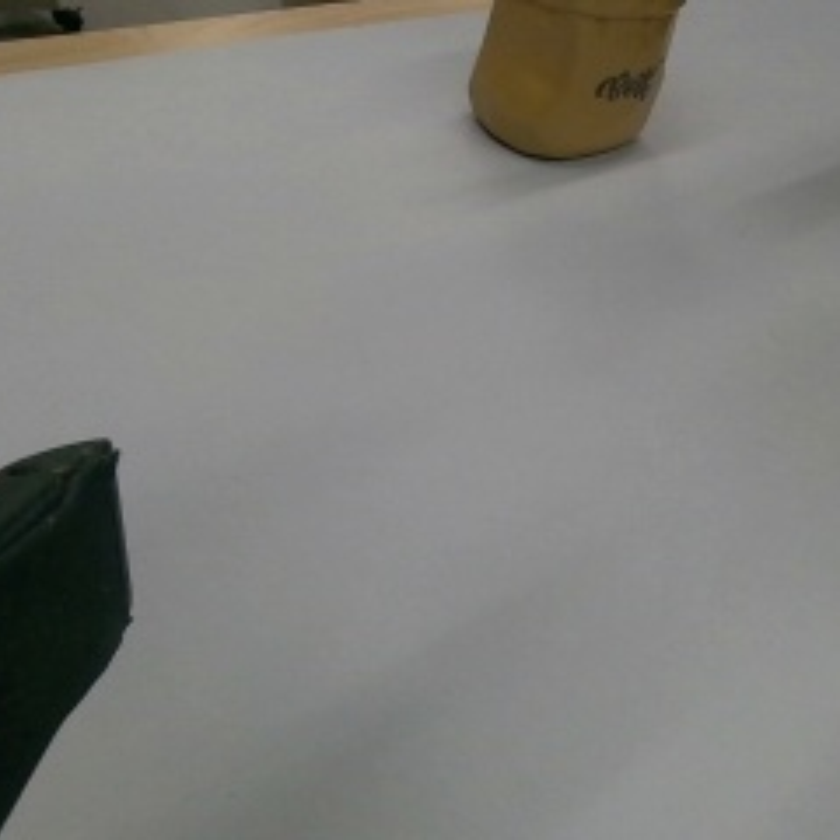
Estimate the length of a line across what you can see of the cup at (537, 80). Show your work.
Real size: about 8.3 cm
Edge pixels: (470, 80), (663, 80)
Size in pixels = 663 - 470 = 193 px
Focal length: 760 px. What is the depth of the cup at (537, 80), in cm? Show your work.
Distance = focal length * real size / size in pixels = 760 * 8.3 / 193 = 32.7 cm
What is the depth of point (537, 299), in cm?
26.0
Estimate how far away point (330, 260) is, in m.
0.264
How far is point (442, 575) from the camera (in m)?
0.178
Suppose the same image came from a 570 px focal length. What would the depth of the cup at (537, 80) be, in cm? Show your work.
Distance = focal length * real size / size in pixels = 570 * 8.3 / 193 = 24.5 cm
